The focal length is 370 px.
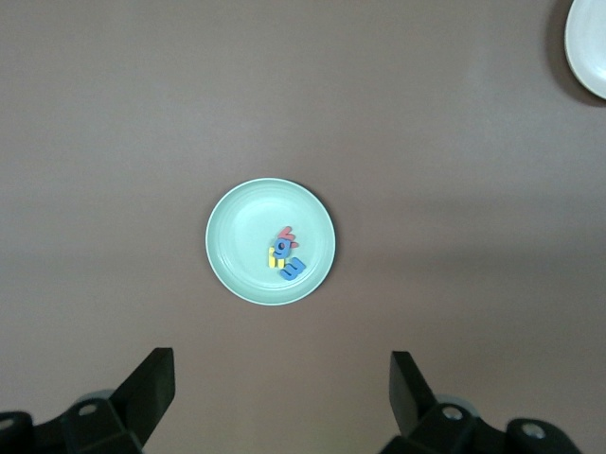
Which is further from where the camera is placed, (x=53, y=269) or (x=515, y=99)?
(x=53, y=269)

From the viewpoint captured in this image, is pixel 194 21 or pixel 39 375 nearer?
pixel 194 21

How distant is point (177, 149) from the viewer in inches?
22.41

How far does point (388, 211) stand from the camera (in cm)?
57.3

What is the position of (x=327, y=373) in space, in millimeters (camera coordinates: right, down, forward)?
(36, 243, 626)

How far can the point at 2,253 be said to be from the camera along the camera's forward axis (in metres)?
0.611

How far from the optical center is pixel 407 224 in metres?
0.575

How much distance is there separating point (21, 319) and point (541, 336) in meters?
0.882

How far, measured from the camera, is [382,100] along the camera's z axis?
1.787ft

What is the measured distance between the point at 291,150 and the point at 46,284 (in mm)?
472

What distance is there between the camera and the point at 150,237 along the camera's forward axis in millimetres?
596

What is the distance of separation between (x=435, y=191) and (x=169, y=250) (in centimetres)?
43.2

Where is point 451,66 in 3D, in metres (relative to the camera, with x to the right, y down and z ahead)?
(0.212, -0.240, 0.532)

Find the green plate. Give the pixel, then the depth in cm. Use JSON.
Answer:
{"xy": [247, 237], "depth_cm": 58.5}

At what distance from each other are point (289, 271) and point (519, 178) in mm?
382

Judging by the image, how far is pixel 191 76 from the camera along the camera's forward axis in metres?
0.549

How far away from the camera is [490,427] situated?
105 millimetres

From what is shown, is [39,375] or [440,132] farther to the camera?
[39,375]
